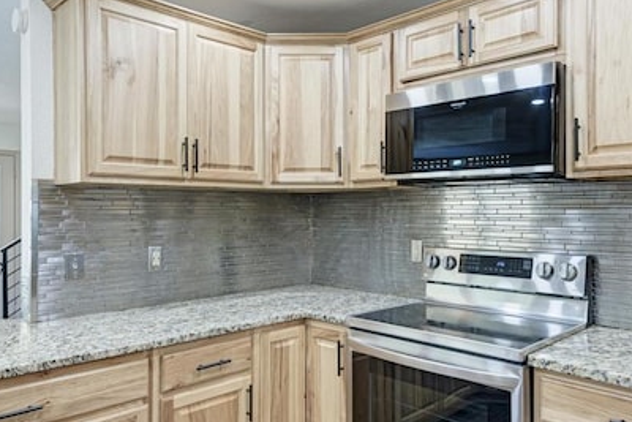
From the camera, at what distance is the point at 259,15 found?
2722 millimetres

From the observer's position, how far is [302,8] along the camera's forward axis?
263 centimetres

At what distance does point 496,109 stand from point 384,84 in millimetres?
611

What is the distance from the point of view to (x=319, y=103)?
2.57 m

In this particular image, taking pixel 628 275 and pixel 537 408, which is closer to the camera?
pixel 537 408

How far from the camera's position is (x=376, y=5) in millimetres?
2559

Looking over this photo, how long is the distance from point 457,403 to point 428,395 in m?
0.12

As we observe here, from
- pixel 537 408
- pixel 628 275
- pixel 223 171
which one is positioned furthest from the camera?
pixel 223 171

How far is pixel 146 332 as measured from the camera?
76.5 inches

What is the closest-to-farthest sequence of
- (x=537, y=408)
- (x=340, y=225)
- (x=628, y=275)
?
(x=537, y=408), (x=628, y=275), (x=340, y=225)

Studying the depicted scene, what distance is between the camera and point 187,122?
226 centimetres

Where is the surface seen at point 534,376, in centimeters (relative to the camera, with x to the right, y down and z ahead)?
(69, 52, 164)

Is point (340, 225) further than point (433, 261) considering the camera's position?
Yes

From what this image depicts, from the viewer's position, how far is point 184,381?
75.8 inches

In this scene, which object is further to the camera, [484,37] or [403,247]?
[403,247]

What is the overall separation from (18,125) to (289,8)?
481cm

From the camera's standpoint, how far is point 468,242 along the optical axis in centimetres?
245

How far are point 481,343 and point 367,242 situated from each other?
1.23 m

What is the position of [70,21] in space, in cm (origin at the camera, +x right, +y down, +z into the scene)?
(-96, -74, 202)

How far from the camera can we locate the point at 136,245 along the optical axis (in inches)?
95.8

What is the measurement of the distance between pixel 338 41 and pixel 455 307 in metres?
1.40

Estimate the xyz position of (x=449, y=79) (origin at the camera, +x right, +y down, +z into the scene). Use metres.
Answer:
(0.56, -0.55, 2.16)

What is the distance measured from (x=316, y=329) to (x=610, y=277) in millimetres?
1209
